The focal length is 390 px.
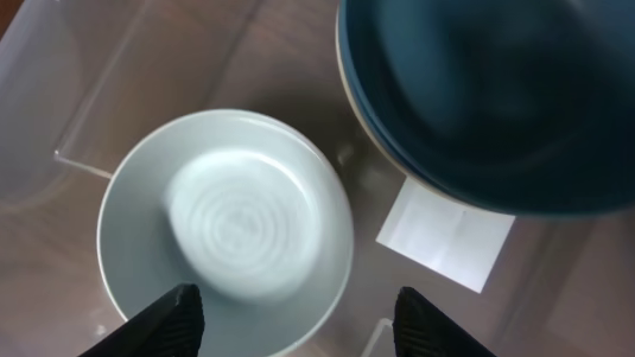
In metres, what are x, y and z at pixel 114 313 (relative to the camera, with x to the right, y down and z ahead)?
(-0.133, 0.089, 0.243)

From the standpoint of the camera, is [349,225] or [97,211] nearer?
[349,225]

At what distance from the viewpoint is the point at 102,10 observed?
0.257 m

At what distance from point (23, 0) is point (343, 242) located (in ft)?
0.914

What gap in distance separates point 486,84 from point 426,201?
77 mm

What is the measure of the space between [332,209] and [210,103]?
4.47 inches

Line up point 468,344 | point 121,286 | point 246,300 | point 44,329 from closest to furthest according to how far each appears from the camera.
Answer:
point 468,344 → point 121,286 → point 246,300 → point 44,329

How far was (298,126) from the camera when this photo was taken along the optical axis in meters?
0.252

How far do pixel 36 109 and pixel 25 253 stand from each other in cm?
9.8

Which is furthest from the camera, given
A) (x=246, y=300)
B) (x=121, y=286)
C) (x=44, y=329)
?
(x=44, y=329)

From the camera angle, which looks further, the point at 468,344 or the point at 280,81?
the point at 280,81

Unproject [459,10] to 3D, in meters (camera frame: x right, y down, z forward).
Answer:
(0.082, -0.098, 0.227)

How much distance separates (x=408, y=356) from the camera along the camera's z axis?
0.091 metres

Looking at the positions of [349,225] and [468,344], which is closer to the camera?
[468,344]

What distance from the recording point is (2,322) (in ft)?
0.792

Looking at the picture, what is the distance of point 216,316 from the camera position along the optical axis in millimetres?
209

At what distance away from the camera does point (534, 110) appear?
0.743 ft

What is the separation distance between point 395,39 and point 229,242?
0.152 m

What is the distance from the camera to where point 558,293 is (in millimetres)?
248

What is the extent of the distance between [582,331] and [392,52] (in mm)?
207

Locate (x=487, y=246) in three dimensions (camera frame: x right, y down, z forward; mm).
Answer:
(105, 42, 245)

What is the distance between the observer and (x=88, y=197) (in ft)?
0.812

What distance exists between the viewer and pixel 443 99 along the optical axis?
0.228 metres
